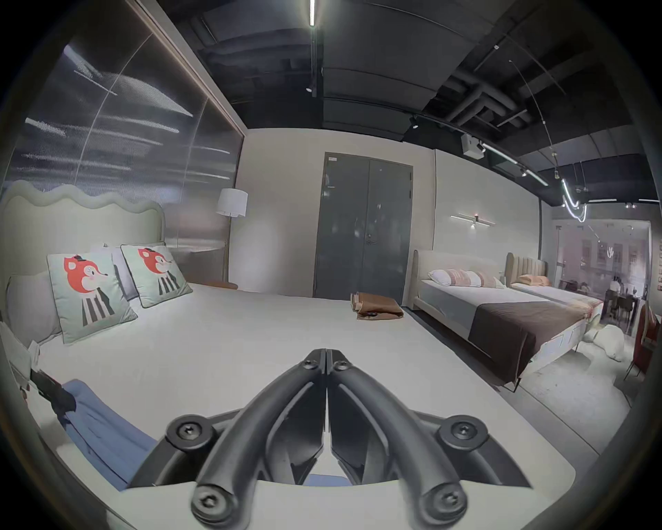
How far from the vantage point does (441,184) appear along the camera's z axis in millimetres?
2839

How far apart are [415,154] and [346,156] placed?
47.25 inches

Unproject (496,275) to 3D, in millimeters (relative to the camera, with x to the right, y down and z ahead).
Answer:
(3092, 180, 2823)

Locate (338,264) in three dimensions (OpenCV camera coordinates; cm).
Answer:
(10.4, -2.1, 294.6)

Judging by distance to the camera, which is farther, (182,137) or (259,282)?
(259,282)

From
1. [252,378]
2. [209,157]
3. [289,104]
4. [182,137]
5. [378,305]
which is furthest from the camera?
[289,104]

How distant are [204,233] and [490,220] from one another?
4.756 meters

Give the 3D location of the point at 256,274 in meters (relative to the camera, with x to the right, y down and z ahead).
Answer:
(-1.145, 0.132, 2.879)

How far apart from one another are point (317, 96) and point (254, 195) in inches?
67.04

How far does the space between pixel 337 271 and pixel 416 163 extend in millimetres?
2252

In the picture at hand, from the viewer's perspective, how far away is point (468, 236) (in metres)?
2.947

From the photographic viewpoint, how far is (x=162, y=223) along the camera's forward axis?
1251mm

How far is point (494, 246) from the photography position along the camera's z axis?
2971 mm

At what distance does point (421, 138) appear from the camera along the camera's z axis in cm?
277.4

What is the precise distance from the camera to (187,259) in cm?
180.1

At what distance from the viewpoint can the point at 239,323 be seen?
0.794 metres

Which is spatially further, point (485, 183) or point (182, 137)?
point (485, 183)

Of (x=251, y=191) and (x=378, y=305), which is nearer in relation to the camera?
(x=378, y=305)

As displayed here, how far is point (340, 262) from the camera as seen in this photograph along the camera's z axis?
9.653ft

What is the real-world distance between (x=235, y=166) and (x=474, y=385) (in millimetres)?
3533

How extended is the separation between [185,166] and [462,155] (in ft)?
14.327

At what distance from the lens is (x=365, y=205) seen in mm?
2858

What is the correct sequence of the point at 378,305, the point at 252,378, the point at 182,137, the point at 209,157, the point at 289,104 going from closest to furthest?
the point at 252,378 → the point at 378,305 → the point at 182,137 → the point at 209,157 → the point at 289,104
